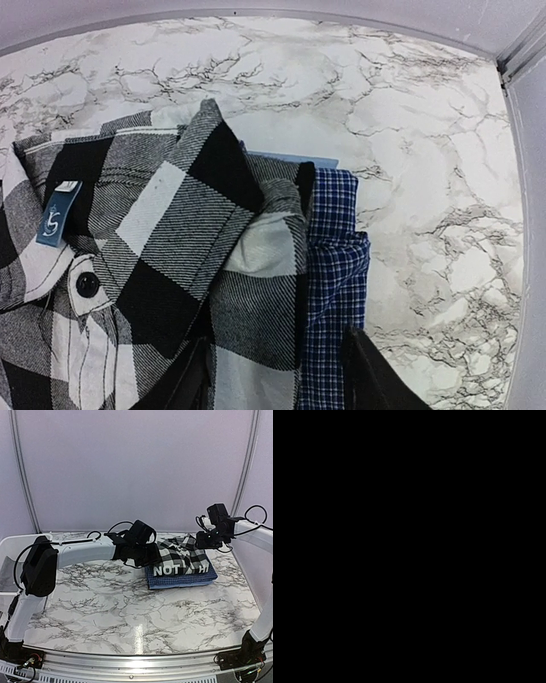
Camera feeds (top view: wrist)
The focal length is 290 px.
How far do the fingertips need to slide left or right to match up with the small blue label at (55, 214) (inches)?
Left: 4.1 inches.
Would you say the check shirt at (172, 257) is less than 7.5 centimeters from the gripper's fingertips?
Yes.
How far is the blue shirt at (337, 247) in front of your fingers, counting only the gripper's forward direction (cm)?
6.0 centimeters.
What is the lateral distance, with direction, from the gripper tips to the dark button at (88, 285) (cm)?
Left: 8.5 centimeters.
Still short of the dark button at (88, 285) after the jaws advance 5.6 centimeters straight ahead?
No.
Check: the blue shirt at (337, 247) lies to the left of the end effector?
No.
